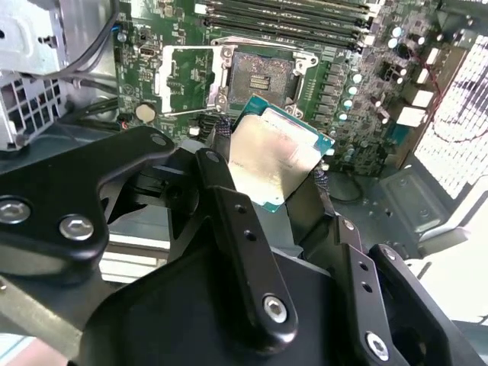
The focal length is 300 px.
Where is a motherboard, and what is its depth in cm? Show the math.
Pixel: (334, 62)
Edges: (119, 88), (423, 88)
Size in the image = 423 - 119 = 304 px
Real size ≈ 29.6 cm
Depth = focal length × real size / size in the image = 300 × 29.6 / 304 = 29.2 cm
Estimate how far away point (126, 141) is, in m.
0.094
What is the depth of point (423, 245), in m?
0.236
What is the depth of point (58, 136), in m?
0.333
